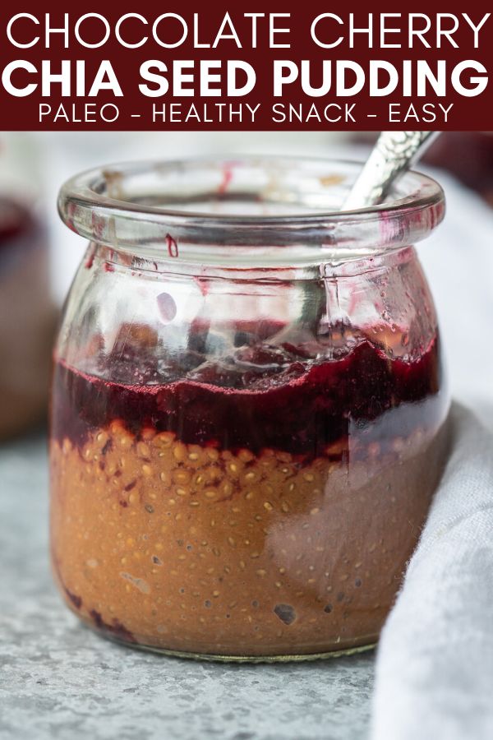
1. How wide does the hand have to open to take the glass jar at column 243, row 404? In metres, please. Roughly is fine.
Approximately 0.06 m
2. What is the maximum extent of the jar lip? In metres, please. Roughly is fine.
Approximately 0.06 m
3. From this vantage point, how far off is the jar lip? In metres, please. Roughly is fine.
Approximately 0.24 m
